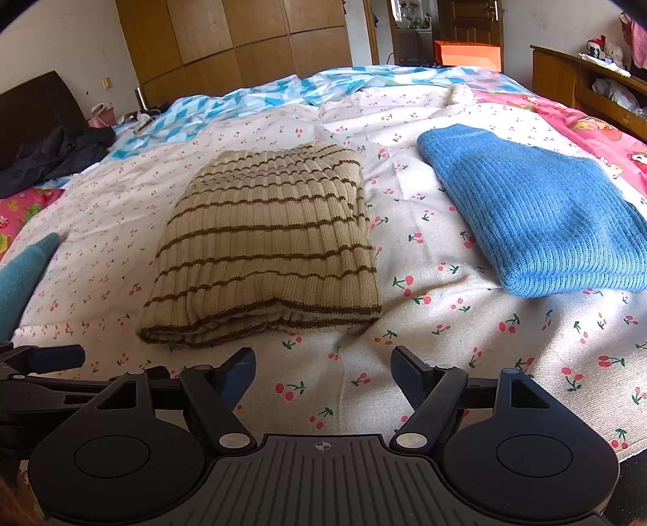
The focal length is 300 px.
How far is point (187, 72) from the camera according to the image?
176.7 centimetres

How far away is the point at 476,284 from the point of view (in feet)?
0.596

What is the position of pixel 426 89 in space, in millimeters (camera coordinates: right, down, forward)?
(238, -439, 570)

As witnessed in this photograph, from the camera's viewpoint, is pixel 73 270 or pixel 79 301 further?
pixel 73 270

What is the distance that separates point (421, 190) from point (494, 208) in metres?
0.102

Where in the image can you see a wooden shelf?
(586,85)

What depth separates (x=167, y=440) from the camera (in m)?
0.052

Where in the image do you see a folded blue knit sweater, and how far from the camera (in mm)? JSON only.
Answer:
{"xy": [538, 210], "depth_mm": 170}

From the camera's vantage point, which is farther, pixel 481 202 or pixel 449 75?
pixel 449 75

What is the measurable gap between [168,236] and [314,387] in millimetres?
177

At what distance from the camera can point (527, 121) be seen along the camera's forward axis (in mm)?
353

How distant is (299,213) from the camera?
0.234m

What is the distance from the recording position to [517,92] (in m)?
0.572

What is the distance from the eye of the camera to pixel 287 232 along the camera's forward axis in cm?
22.7

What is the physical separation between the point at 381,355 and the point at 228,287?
0.107m

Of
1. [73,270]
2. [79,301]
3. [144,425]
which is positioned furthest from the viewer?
[73,270]

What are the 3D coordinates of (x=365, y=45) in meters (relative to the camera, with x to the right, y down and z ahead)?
(0.362, -2.028, 2.036)

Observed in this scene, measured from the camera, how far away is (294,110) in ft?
1.911

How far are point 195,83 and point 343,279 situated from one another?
8.114 feet
